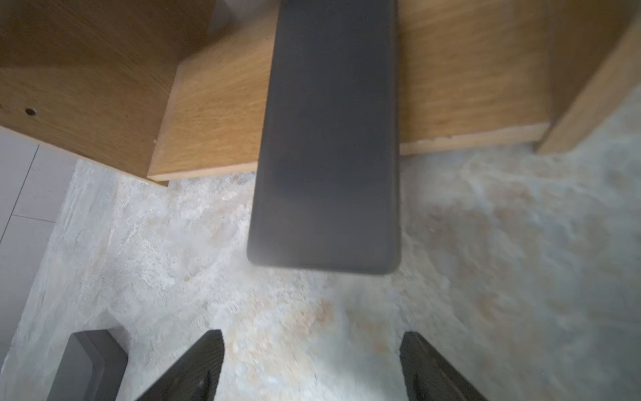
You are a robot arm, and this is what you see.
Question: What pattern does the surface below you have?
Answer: It has a mottled, marble-like pattern in pale grey and brownish tones.

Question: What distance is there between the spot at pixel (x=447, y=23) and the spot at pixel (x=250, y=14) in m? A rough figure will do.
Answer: 0.19m.

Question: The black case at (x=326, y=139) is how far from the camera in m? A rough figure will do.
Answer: 0.11m.

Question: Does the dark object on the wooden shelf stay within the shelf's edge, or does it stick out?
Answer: Sticking out past the edge

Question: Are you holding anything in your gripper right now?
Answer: No, there is nothing between my gripper's fingers.

